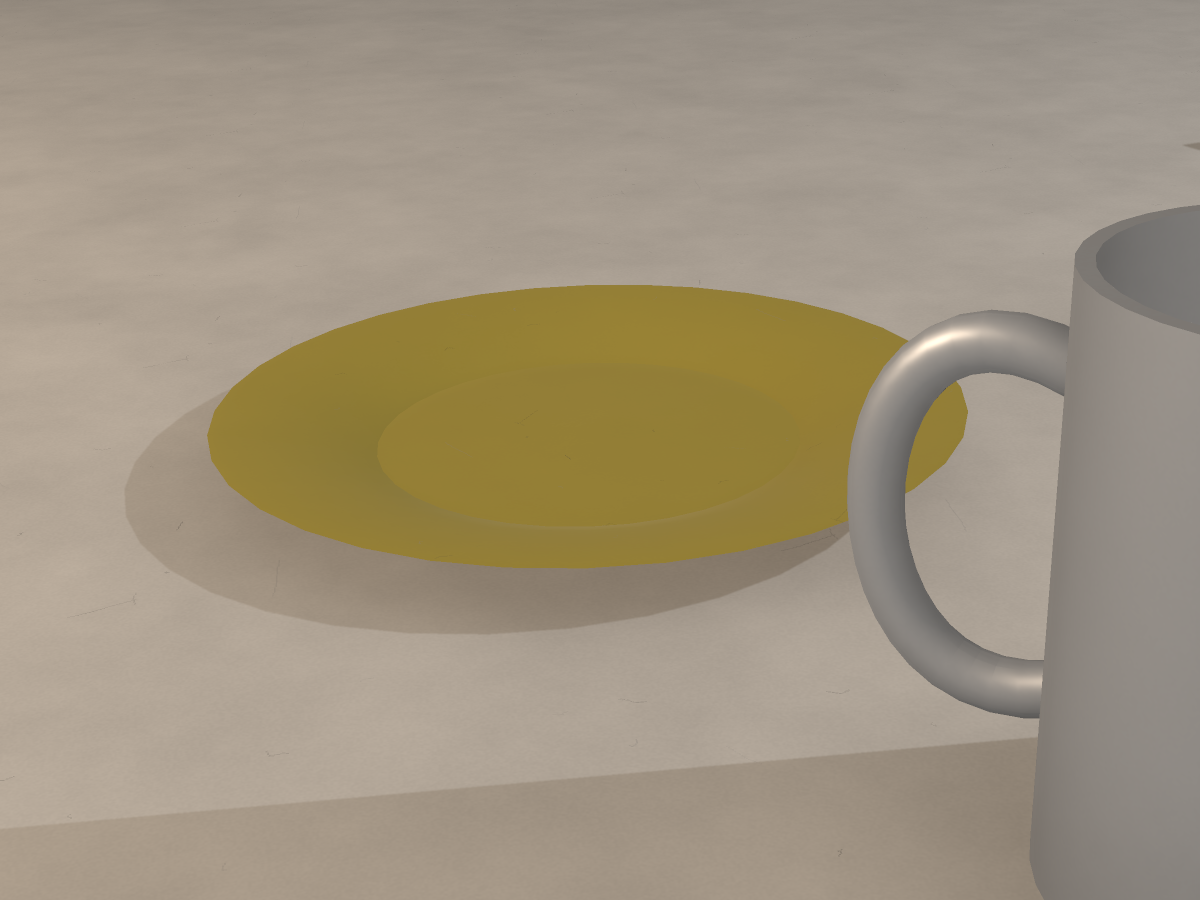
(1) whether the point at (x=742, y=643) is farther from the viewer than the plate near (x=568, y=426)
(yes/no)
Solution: no
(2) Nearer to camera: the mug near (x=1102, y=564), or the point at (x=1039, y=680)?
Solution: mug near (x=1102, y=564)
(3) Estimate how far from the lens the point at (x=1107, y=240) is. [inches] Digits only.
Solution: 10.5
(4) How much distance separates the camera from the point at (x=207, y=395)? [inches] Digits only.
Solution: 20.0
